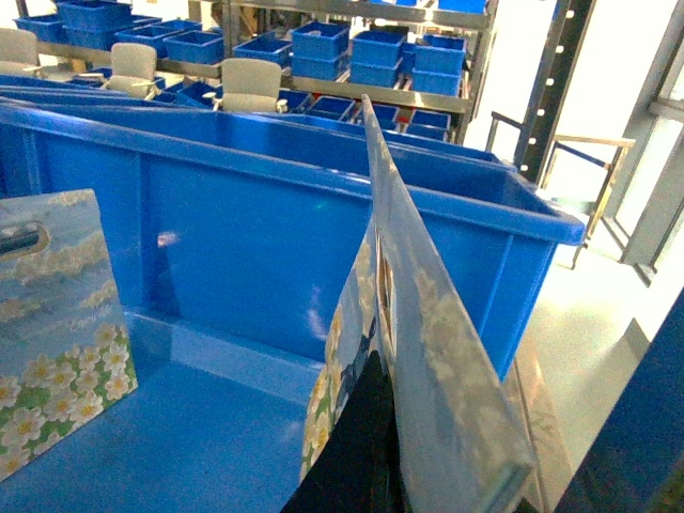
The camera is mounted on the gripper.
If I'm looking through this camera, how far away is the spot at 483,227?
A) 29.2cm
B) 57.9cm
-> A)
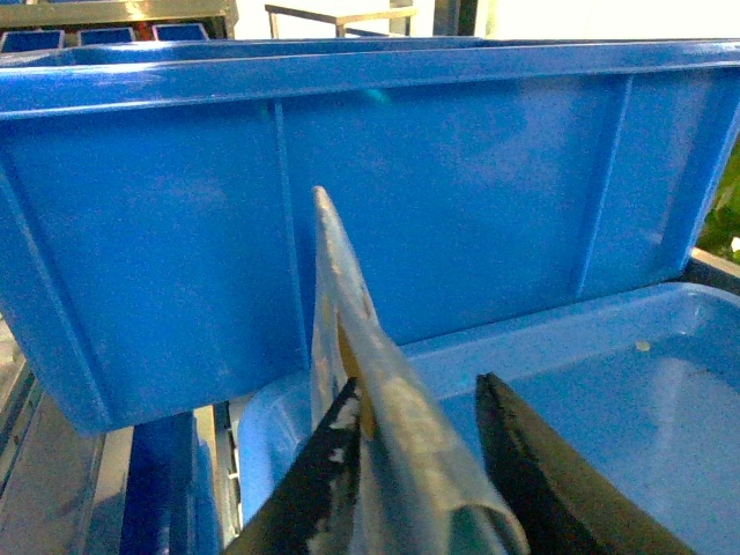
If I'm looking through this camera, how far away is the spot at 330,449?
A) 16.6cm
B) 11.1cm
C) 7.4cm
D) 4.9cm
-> C)
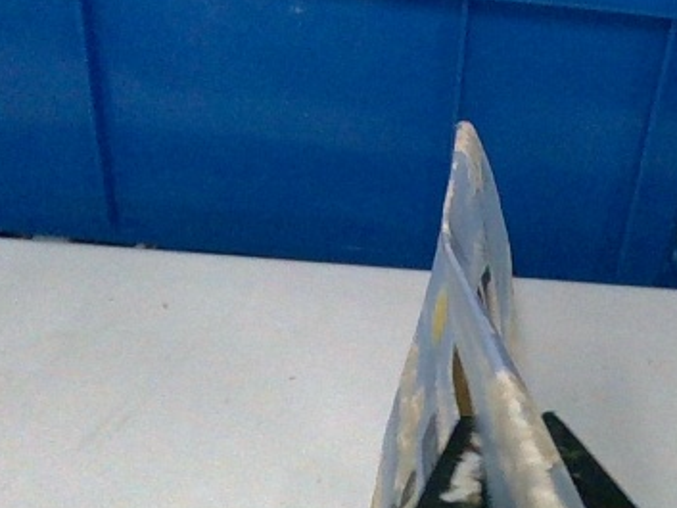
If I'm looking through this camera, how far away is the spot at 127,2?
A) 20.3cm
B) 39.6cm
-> B)
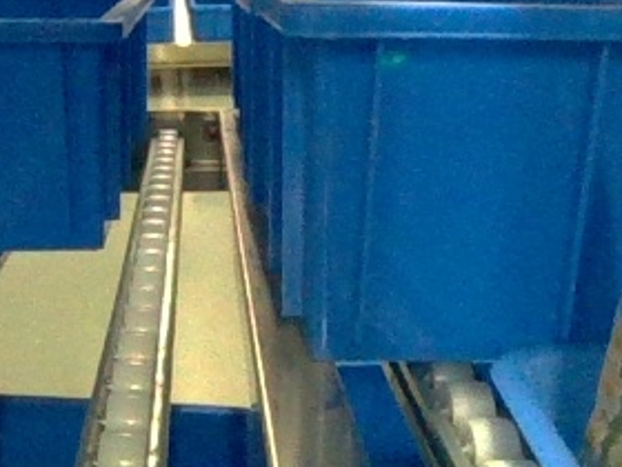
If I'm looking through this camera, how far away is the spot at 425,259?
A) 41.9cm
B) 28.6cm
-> A)
